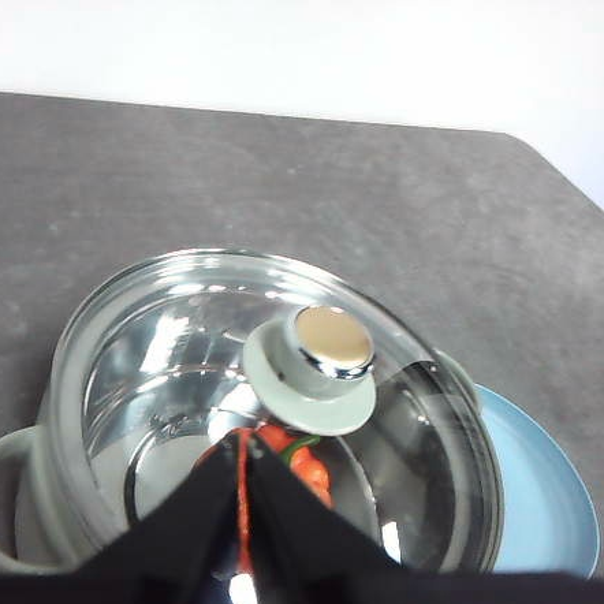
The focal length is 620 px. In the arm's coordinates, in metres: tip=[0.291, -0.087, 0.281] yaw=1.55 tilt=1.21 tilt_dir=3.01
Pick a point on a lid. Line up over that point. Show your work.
Lid: pixel (164, 342)
Where the gripper would land: below the image
Gap right in the image ≈ -0.002 m
Gap up in the image ≈ 0.200 m
Image right, in the arm's axes = (cos(yaw), sin(yaw)) = (cos(1.55), sin(1.55)) = (0.021, 1.000)
Image up, in the arm's axes = (-sin(yaw), cos(yaw)) = (-1.000, 0.021)
Move = gap right × image right + gap up × image up = -0.002 × (0.021, 1.000) + 0.200 × (-1.000, 0.021) = (-0.200, 0.002) m
Target = tip + move = (0.291, -0.087) + (-0.200, 0.002) = (0.091, -0.085) m
Length of the move = √((-0.200)² + 0.002²) = 0.200 m
Lined up before moving (within 0.02 m)? 0.200 ≥ 0.02, so no
